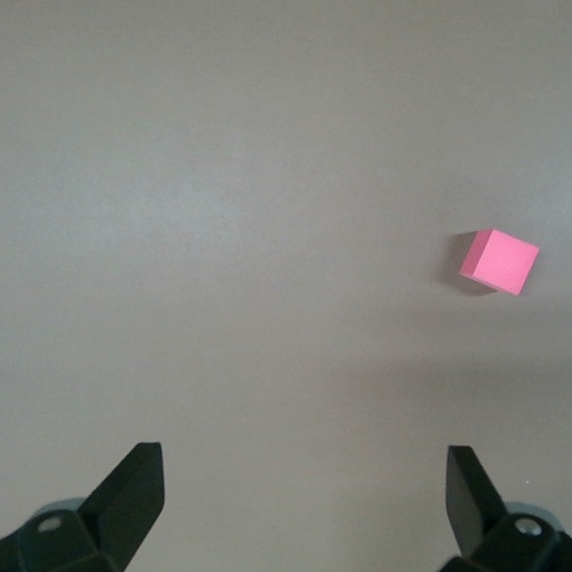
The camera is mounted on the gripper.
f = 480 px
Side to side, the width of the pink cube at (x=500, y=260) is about 2.8 inches.
